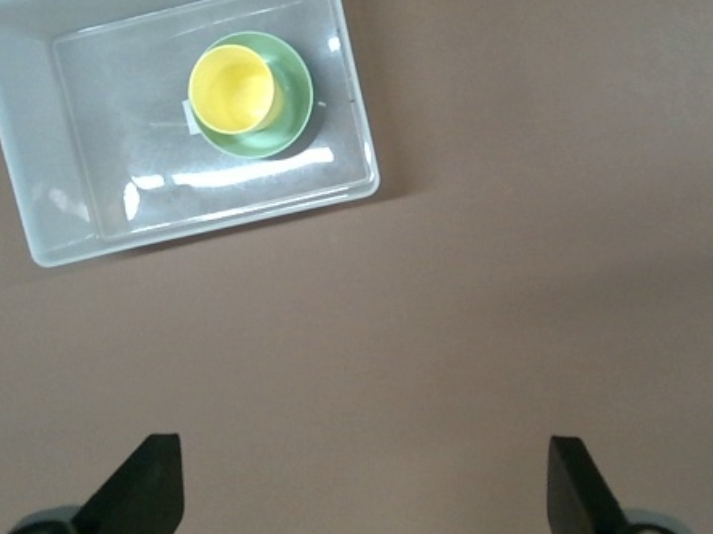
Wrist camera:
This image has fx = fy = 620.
The depth of pixel column 681, row 220 is 61 cm.
Of the cup @ column 235, row 90 and pixel column 140, row 403, the one in front from the camera's view is the cup @ column 235, row 90.
The z-distance from the camera to pixel column 275, row 69 is 58 cm.
The picture puts pixel column 140, row 428 at a depth of 70 cm.
The depth of pixel column 424, row 425 is 66 cm.
Pixel column 619, row 167 sits 61 cm from the camera.
Looking through the camera, pixel column 659, row 172 is about 60 cm away.
Pixel column 659, row 172 and pixel column 140, row 428 sit about 61 cm from each other.
